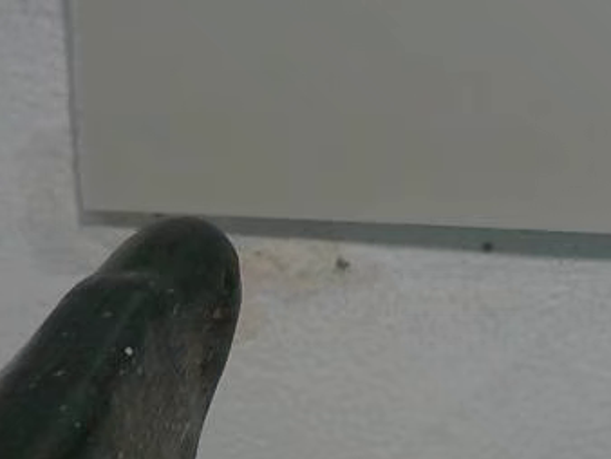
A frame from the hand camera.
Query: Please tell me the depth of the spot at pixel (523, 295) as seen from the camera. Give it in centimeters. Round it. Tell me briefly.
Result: The spot at pixel (523, 295) lies at roughly 28 cm from the camera.
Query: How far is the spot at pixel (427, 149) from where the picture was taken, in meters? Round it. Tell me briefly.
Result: The camera sees the spot at pixel (427, 149) at a depth of 0.25 m.
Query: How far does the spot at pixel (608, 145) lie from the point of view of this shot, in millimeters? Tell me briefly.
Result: The z-distance from the camera to the spot at pixel (608, 145) is 245 mm.
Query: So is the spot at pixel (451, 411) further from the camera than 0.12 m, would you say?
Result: yes
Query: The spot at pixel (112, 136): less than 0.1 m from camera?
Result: no
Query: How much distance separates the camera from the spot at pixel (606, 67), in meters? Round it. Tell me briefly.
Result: In this image, the depth of the spot at pixel (606, 67) is roughly 0.23 m.
